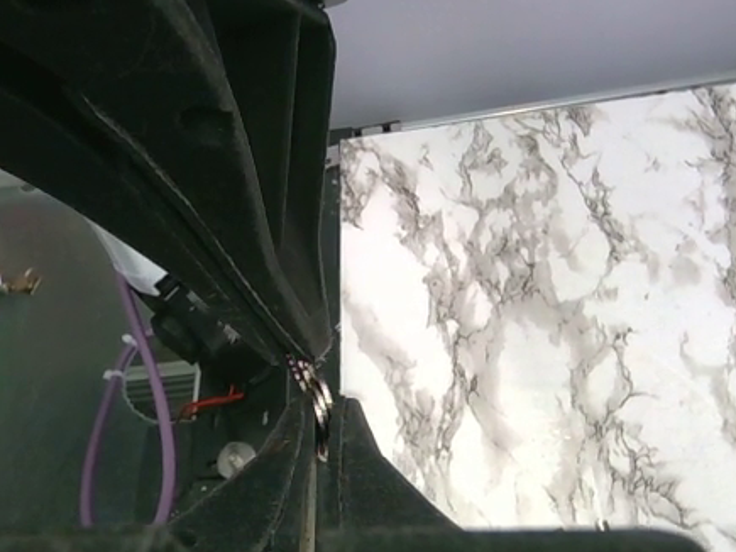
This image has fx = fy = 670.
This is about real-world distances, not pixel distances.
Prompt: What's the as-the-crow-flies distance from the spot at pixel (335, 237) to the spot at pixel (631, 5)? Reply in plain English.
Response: distance from the spot at pixel (335, 237) to the spot at pixel (631, 5) is roughly 34.1 cm

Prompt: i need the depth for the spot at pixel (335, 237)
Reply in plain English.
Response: The spot at pixel (335, 237) is at a depth of 60.0 cm.

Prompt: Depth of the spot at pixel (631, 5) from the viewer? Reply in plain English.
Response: The spot at pixel (631, 5) is at a depth of 62.0 cm.

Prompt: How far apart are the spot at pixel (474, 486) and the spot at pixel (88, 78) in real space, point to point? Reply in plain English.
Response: The segment joining the spot at pixel (474, 486) and the spot at pixel (88, 78) has a length of 41.1 cm.

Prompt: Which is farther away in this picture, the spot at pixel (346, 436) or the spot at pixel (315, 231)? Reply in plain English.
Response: Given the spot at pixel (346, 436) and the spot at pixel (315, 231), the farther one from the lens is the spot at pixel (315, 231).

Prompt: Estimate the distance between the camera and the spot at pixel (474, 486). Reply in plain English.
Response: Relative to the camera, the spot at pixel (474, 486) sits at a depth of 44.7 cm.

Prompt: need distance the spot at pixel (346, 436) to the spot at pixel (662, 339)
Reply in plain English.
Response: distance from the spot at pixel (346, 436) to the spot at pixel (662, 339) is roughly 43.5 cm

